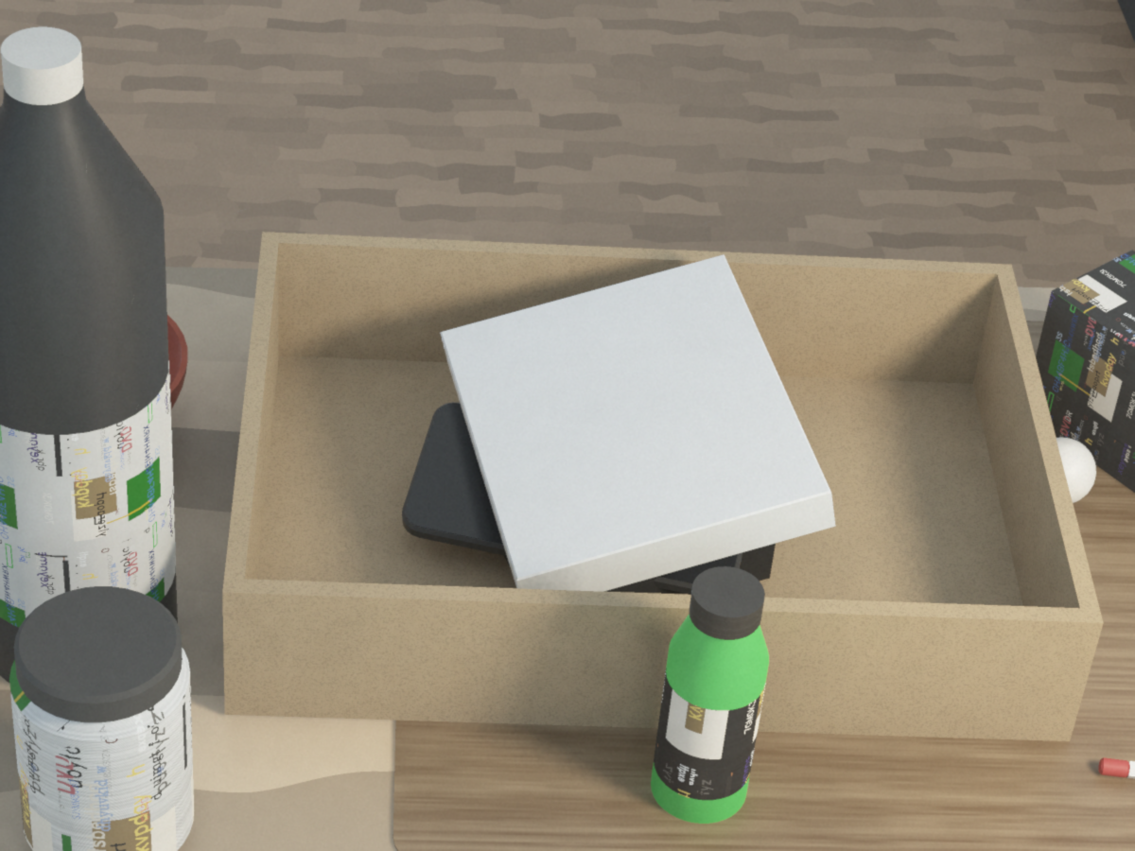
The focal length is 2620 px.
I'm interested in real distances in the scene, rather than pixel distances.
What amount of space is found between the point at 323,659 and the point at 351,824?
0.240 feet

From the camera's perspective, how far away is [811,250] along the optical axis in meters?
2.78

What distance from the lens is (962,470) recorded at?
1.32 metres

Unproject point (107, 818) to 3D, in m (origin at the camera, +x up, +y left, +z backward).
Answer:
(-0.158, 0.185, -1.056)

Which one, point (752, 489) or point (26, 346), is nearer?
point (26, 346)

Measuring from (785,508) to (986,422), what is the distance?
218 mm

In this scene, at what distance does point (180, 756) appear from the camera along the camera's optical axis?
1.06 meters

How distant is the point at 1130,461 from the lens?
1.31 meters

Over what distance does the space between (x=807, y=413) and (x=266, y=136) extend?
1614 mm

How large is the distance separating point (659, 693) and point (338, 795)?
5.84 inches

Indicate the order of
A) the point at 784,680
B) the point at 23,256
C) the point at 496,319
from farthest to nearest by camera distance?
the point at 496,319
the point at 784,680
the point at 23,256

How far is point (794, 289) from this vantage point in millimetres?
1333

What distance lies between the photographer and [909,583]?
49.38 inches

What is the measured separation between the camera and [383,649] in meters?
1.14

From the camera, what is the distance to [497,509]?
1185mm

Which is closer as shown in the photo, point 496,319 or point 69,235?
point 69,235

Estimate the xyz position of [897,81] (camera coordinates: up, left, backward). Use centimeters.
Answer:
(39.9, -38.2, -304.3)

